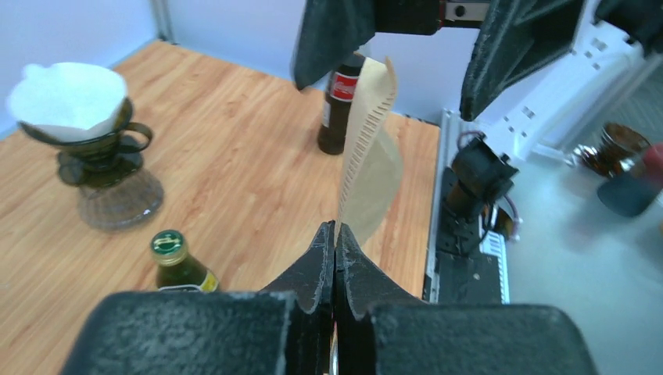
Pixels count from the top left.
What's the actual width across the white paper coffee filter at <67, 97> (centimetres)?
Answer: 9.8
